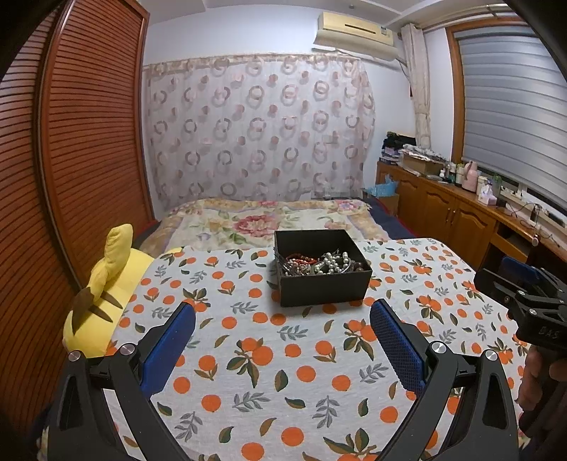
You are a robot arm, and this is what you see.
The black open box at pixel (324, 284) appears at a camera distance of 28.1 cm.
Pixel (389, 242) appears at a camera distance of 46.0 cm.
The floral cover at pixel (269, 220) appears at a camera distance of 126.0 cm.
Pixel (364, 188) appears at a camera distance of 230.8 cm.
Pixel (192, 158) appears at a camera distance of 189.8 cm.
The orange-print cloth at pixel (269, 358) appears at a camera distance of 22.5 cm.
